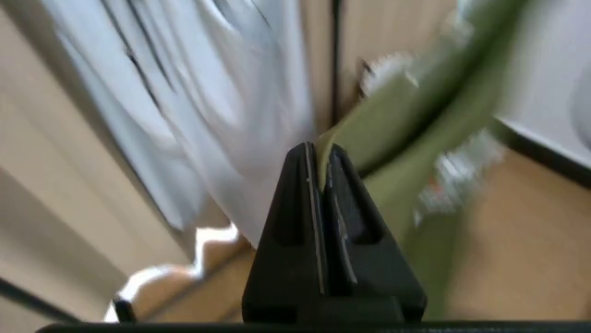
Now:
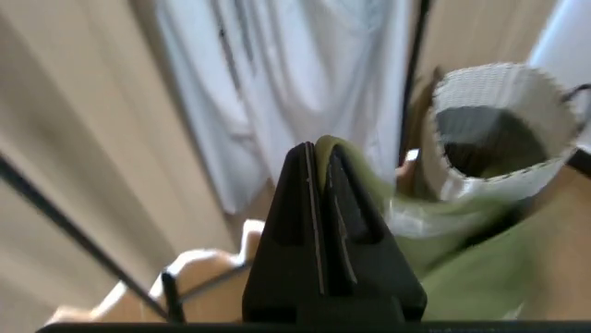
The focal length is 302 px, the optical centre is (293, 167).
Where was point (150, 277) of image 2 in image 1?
[102, 306]
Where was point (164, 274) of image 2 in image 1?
[117, 301]
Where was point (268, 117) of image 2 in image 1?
[193, 130]
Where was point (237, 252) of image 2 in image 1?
[194, 266]
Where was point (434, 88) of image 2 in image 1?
[362, 79]
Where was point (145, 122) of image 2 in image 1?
[64, 148]
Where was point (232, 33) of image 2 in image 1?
[139, 52]
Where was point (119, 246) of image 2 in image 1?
[58, 281]
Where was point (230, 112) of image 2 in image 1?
[155, 129]
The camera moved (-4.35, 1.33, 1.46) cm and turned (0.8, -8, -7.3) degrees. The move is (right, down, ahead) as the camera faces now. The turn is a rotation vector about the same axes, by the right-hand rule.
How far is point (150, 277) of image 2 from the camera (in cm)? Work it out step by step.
Match in image 1: (102, 306)
Lens distortion: small
With the camera's turn undone = (102, 306) rotated by (-0.8, 8, 7.3) degrees = (141, 279)
Parallax in x = 141 - 150 = -9 px, too small to triangulate
Depth by eye: about 94.6 cm
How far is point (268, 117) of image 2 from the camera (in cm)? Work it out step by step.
Match in image 1: (193, 130)
Lens distortion: small
With the camera's turn undone = (193, 130) rotated by (-0.8, 8, 7.3) degrees = (243, 126)
Parallax in x = 243 - 268 = -25 px
Pixels from centre = 243 - 293 = -50 px
Depth = (focal length * move right - pixels from centre * move ahead) / parallax = (302 * (-4.35) - (-50) * 1.46) / (-25) = (-1313.7 - (-73)) / (-25) = -1240.7 / (-25) = 49.6 cm
